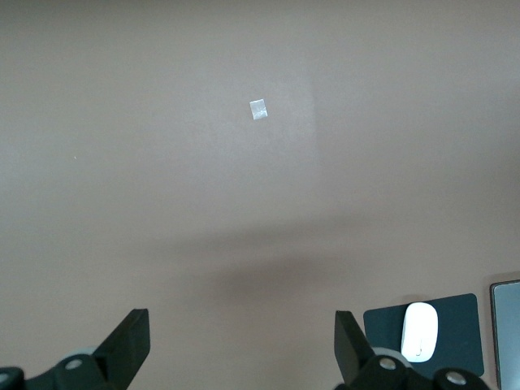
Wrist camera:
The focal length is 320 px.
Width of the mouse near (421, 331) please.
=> roughly 62 mm
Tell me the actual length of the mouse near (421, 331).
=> roughly 111 mm
